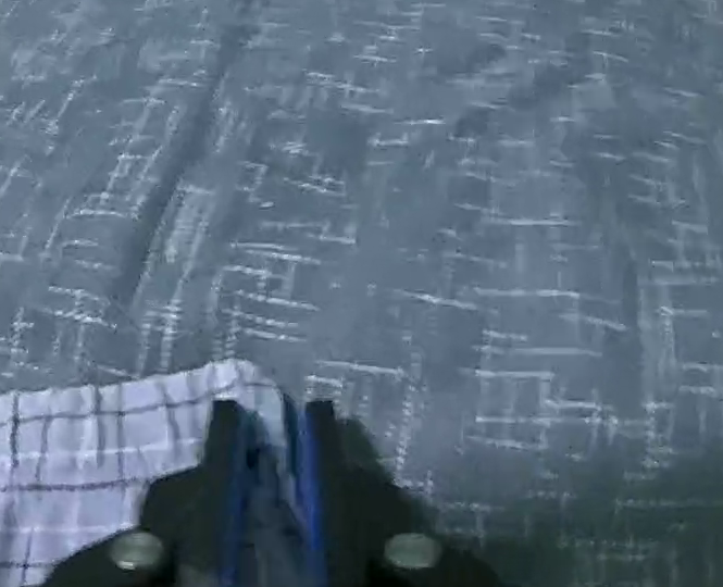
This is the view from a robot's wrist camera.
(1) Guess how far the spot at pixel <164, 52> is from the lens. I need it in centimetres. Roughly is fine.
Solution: 17
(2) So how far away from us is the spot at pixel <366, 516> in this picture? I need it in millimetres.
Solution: 90
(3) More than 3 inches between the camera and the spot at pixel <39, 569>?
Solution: yes
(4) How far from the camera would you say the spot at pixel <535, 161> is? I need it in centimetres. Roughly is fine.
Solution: 16
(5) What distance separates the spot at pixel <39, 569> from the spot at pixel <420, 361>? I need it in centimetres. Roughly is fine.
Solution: 8
